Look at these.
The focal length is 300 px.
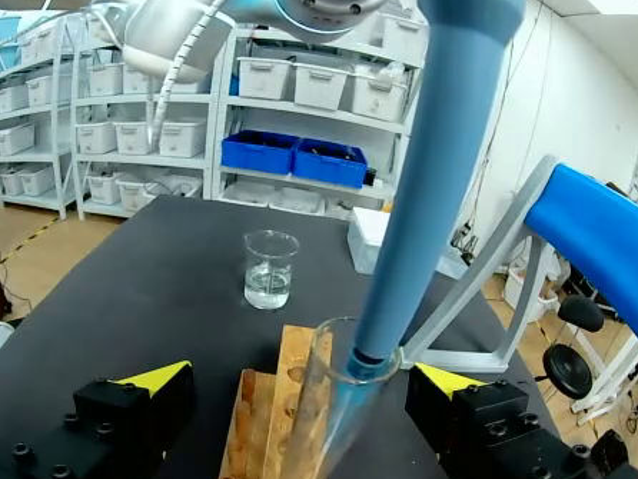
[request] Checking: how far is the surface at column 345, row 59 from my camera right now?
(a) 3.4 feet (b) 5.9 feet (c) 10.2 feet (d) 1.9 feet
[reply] b
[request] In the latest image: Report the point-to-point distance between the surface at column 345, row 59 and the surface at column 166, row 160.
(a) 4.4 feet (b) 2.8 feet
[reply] a
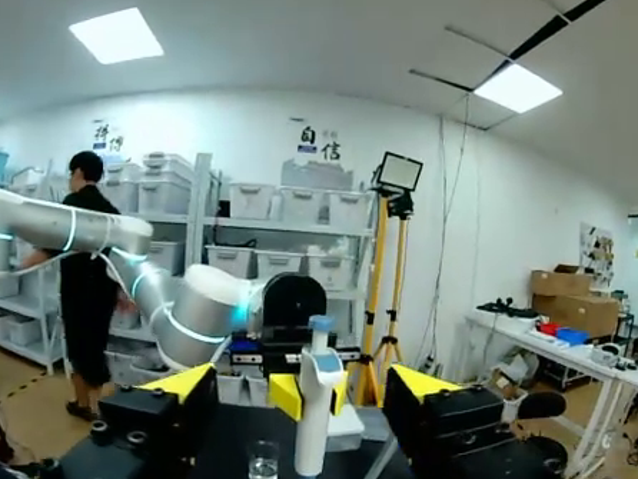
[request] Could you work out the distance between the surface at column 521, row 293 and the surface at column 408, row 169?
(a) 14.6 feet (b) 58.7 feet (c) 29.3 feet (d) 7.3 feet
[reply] d
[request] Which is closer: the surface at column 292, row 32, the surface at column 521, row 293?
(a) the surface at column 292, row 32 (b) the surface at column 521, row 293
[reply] a
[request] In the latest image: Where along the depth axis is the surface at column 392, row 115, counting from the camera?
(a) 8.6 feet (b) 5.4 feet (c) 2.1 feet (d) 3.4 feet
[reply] a
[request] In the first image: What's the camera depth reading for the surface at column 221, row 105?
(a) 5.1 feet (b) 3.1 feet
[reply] a
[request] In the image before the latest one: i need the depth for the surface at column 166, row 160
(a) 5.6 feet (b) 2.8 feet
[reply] a
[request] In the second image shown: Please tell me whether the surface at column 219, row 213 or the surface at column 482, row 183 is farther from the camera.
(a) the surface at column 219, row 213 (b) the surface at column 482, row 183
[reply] b
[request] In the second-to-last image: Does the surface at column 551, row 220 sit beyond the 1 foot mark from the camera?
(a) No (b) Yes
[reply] a
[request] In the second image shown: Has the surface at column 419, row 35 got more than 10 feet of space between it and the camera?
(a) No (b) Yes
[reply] a
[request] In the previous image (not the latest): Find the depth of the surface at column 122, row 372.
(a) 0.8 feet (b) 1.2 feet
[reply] a
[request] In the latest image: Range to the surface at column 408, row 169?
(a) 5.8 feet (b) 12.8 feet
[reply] a
